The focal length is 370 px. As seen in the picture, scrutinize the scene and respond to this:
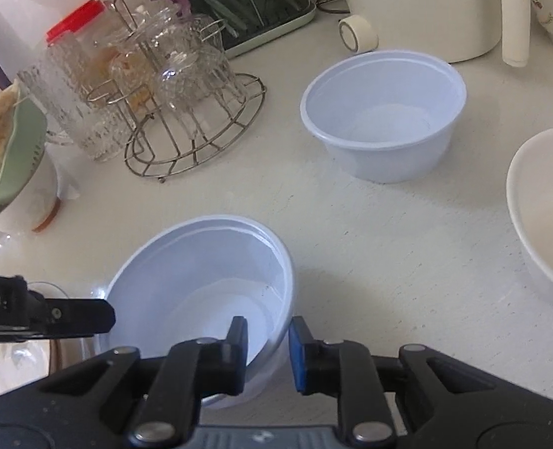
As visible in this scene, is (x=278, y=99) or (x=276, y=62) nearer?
(x=278, y=99)

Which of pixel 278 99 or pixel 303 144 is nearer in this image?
pixel 303 144

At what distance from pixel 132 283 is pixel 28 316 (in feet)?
0.23

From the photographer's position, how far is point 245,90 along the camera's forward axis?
1.262 ft

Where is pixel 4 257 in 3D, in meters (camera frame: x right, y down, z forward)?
(-0.352, 0.041, 0.383)

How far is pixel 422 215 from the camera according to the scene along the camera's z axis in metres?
0.23

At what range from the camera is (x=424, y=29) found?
28.2 cm

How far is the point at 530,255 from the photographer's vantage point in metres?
0.14

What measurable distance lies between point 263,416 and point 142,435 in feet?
0.49

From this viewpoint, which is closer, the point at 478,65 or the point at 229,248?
the point at 229,248

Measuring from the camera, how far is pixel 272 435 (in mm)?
54

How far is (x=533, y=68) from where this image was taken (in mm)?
268

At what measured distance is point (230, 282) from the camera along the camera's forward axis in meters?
0.20

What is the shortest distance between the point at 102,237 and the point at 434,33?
1.196 ft

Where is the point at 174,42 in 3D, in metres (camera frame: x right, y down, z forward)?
(-0.084, -0.154, 0.275)

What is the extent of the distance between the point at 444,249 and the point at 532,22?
0.34 meters

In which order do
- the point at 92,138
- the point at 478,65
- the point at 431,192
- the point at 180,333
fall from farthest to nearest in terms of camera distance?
the point at 92,138
the point at 478,65
the point at 431,192
the point at 180,333

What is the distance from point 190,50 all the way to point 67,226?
231mm

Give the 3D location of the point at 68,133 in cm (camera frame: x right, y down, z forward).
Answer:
(-25.1, -11.3, 38.8)

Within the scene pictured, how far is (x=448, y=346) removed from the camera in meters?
0.17

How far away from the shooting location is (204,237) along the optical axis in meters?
0.19

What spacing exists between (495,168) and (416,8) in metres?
0.16

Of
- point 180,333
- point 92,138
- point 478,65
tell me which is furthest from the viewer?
point 92,138
